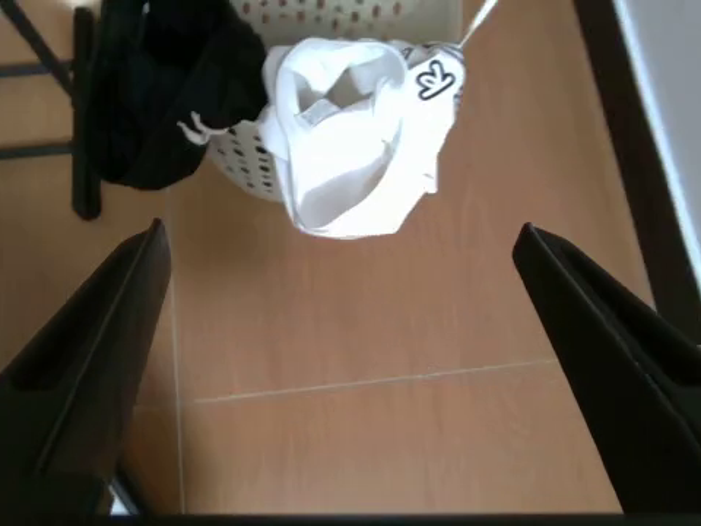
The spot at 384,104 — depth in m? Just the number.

0.480

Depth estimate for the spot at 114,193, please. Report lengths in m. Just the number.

0.788

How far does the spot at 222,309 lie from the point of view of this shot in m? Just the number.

0.761

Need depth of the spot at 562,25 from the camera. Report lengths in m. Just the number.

1.006

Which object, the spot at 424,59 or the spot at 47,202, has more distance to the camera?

spot at 47,202

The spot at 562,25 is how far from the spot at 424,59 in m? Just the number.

0.683

